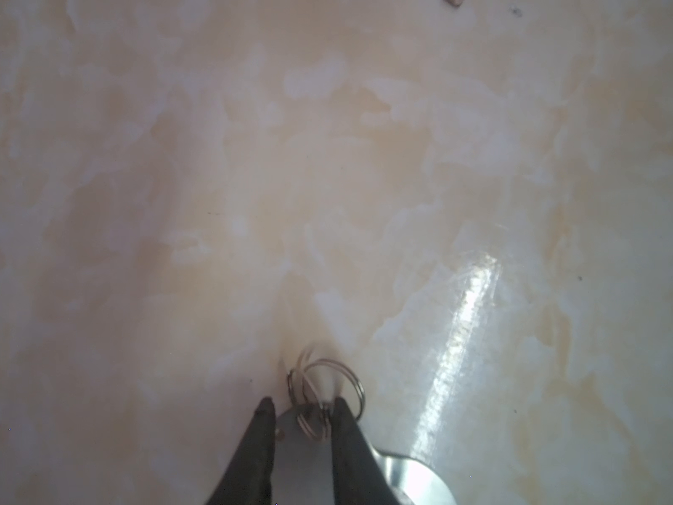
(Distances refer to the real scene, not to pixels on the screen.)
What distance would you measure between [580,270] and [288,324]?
4.38 inches

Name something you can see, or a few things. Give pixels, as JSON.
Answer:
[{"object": "split rings", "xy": [325, 389]}]

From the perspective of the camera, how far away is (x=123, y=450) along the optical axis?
0.100 m

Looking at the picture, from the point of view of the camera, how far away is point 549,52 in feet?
0.396

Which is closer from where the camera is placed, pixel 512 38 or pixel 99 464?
pixel 99 464

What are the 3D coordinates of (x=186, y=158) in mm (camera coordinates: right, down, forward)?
(-60, -35, 105)

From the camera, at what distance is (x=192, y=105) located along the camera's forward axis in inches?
4.18

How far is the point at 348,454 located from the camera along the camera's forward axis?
0.070 meters

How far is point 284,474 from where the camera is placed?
105 millimetres

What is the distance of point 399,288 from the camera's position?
0.367 ft

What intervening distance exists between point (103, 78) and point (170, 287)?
0.084 m

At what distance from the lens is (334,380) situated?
108 mm

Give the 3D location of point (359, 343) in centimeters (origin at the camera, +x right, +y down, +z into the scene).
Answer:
(0.8, 3.2, 11.0)

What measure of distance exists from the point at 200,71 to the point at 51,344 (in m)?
0.117

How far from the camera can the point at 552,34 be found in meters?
0.121

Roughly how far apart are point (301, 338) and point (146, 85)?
4.43 inches
